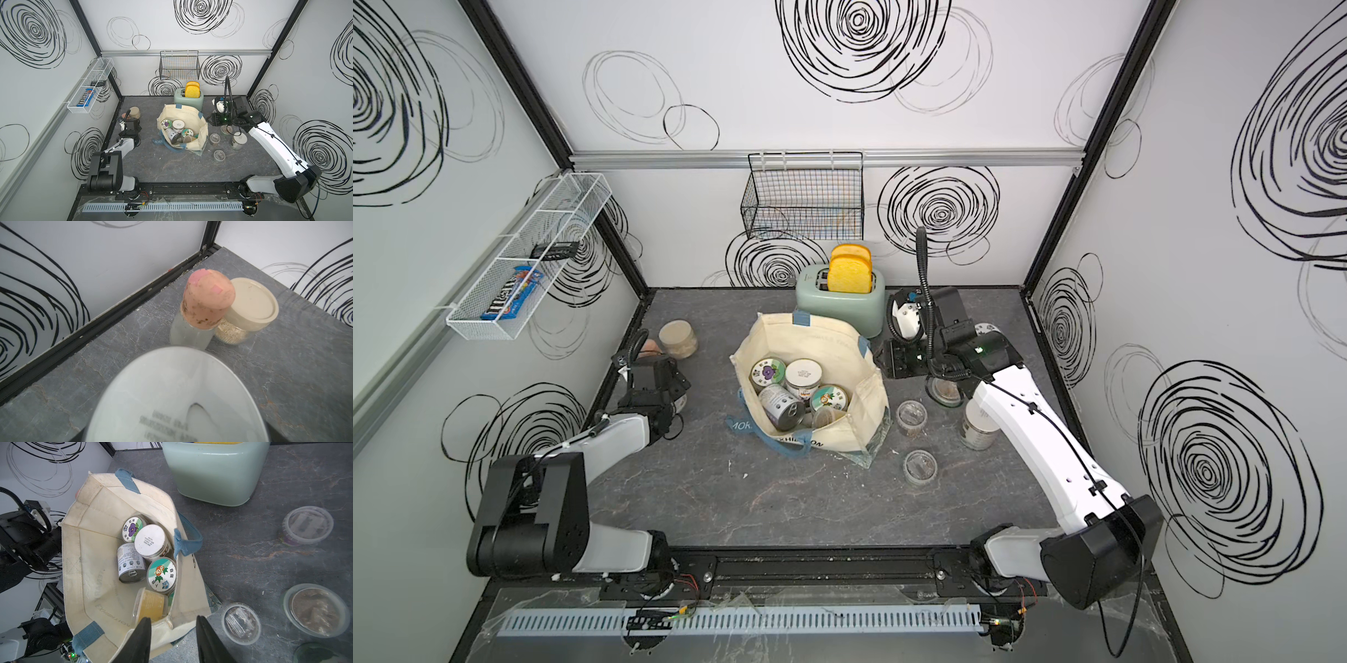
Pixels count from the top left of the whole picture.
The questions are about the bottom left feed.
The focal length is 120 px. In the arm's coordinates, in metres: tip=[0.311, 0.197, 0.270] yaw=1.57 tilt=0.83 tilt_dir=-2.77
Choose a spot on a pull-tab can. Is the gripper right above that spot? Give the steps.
Pull-tab can: at (129, 564)
Going straight down, the gripper lands at: (209, 601)
Error right in the image ≈ -0.176 m
Error up in the image ≈ 0.083 m
Image right, in the arm's axes = (cos(yaw), sin(yaw)) = (cos(1.57), sin(1.57)) = (0.001, 1.000)
Image up, in the arm's axes = (-sin(yaw), cos(yaw)) = (-1.000, 0.001)
Move = error right × image right + error up × image up = -0.176 × (0.001, 1.000) + 0.083 × (-1.000, 0.001) = (-0.083, -0.176) m
New position = tip + move = (0.311, 0.197) + (-0.083, -0.176) = (0.228, 0.021) m
Distance to move = √((-0.083)² + (-0.176)²) = 0.195 m
Lined up (within 0.02 m)? 0.195 ≥ 0.02, so no
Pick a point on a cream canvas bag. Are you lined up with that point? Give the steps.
Cream canvas bag: at (91, 557)
Going straight down, the gripper lands at: (209, 601)
Error right in the image ≈ -0.244 m
Error up in the image ≈ 0.094 m
Image right, in the arm's axes = (cos(yaw), sin(yaw)) = (cos(1.57), sin(1.57)) = (0.001, 1.000)
Image up, in the arm's axes = (-sin(yaw), cos(yaw)) = (-1.000, 0.001)
Move = error right × image right + error up × image up = -0.244 × (0.001, 1.000) + 0.094 × (-1.000, 0.001) = (-0.094, -0.244) m
New position = tip + move = (0.311, 0.197) + (-0.094, -0.244) = (0.217, -0.047) m
Distance to move = √((-0.094)² + (-0.244)²) = 0.261 m
Lined up (within 0.02 m)? 0.261 ≥ 0.02, so no
